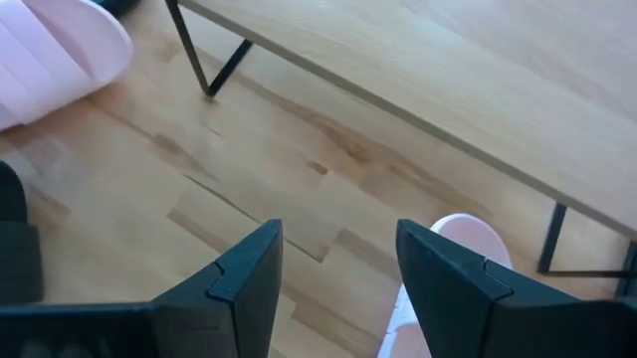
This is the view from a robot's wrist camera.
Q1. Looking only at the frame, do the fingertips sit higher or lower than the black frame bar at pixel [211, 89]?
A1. lower

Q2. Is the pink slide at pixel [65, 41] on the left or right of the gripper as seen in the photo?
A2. left

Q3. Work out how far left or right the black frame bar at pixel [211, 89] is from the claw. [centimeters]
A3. left: 13.0

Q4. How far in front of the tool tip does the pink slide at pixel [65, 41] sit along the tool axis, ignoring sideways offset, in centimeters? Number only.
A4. 24.0

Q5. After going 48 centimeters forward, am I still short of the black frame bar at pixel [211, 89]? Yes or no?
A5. no

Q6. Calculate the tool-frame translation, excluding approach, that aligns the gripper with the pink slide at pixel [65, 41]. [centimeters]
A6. left: 25.4, up: 7.1

